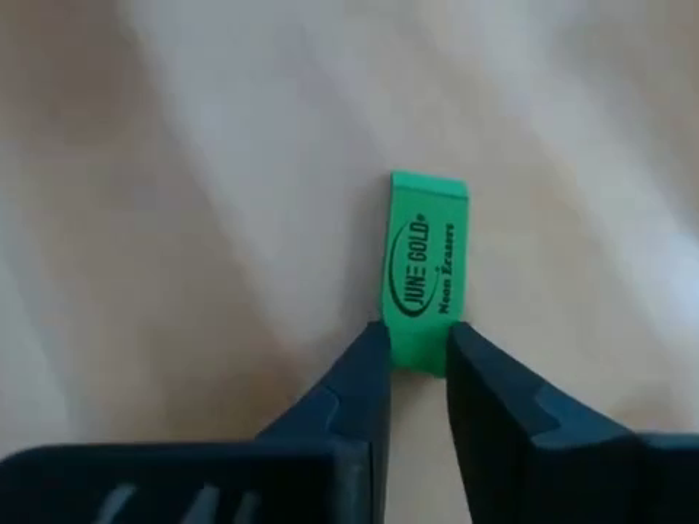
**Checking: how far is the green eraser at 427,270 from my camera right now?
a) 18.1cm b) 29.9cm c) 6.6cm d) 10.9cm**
d

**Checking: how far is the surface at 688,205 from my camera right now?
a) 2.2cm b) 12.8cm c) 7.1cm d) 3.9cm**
b

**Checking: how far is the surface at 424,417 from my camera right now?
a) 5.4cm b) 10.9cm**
b

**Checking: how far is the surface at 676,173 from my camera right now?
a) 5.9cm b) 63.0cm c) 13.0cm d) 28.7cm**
c

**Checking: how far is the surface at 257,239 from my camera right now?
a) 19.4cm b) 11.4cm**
b

